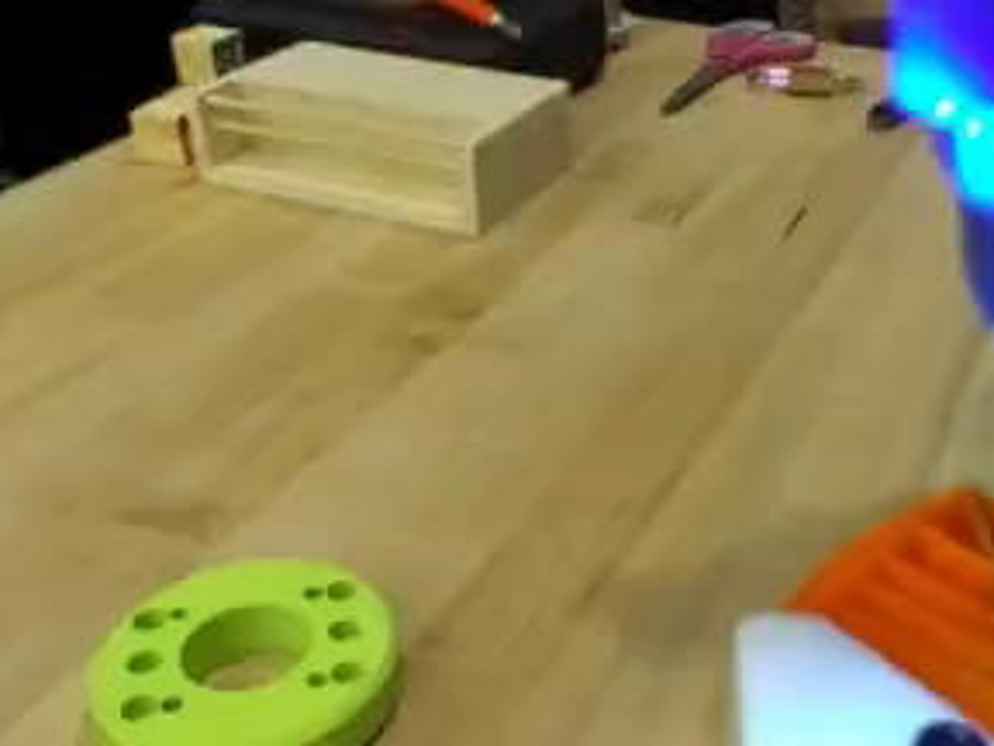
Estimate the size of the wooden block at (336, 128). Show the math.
True size ≈ 21.0 cm
Edges: (199, 105), (567, 167)
Apparent size = √((567 − 199)² + (167 − 105)²) = 373 px
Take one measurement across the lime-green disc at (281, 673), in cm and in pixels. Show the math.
True size ≈ 8.5 cm
Edges: (89, 706), (396, 655)
Apparent size = √((396 − 89)² + (706 − 655)²) = 311 px
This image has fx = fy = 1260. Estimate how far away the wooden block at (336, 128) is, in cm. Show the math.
Depth = focal length × true size / apparent size = 1260 × 21.0 / 373 = 70.9 cm
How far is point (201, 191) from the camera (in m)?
0.71
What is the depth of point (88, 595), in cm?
42.5
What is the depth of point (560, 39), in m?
0.81
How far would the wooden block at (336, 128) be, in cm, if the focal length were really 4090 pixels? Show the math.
Depth = focal length × true size / apparent size = 4090 × 21.0 / 373 = 230.3 cm
